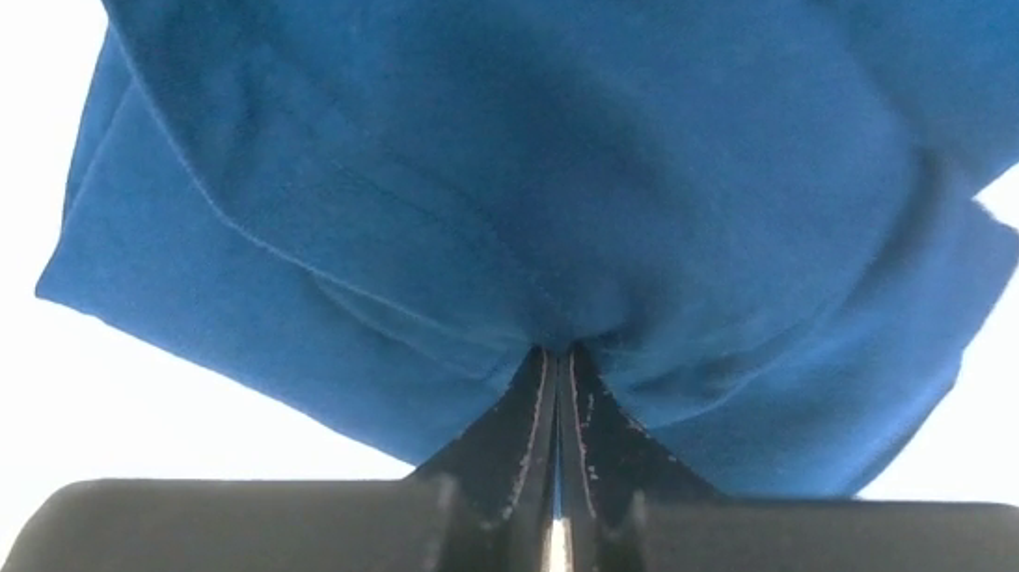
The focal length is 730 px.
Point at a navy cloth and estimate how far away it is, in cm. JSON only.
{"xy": [662, 95], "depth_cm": 14.1}
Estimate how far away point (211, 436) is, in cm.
20.2
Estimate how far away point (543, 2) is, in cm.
13.6
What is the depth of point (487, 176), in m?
0.15
